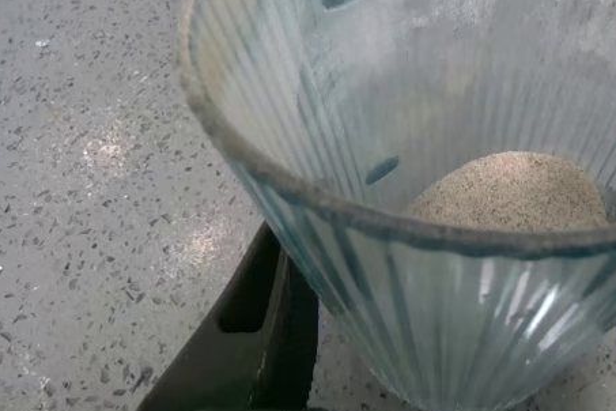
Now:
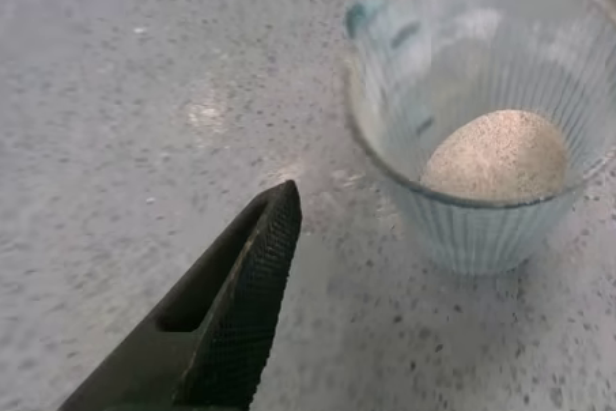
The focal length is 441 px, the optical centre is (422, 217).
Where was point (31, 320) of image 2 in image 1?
out of view
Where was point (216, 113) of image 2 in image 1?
[119, 151]
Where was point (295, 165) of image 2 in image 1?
[214, 225]
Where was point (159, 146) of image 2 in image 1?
[33, 191]
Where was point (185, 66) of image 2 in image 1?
[90, 88]
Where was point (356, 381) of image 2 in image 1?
out of view
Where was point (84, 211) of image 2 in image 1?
out of view
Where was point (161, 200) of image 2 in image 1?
[16, 268]
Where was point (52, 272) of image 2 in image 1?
out of view
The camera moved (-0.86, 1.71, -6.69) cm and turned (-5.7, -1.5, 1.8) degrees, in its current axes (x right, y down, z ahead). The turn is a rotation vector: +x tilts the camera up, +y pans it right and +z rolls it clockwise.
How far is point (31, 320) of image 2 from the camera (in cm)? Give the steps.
In image 1: out of view, so can't triangulate
Depth ≈ 22.3 cm
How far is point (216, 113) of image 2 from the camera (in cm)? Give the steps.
In image 1: (119, 151)
Lens distortion: small
With the camera's turn undone = (119, 151) rotated by (5.7, 1.5, -1.8) degrees = (128, 116)
Disparity in x = 128 − 216 = -88 px
Pixels from centre = 128 − 422 = -294 px
Depth = (focal length × move right − pixels from centre × move ahead) ÷ disparity = (441 × (-0.86) − (-294) × (-6.69)) ÷ (-88) = (-379.26 − 1966.86) ÷ (-88) = -2346.12 ÷ (-88) = 26.7 cm
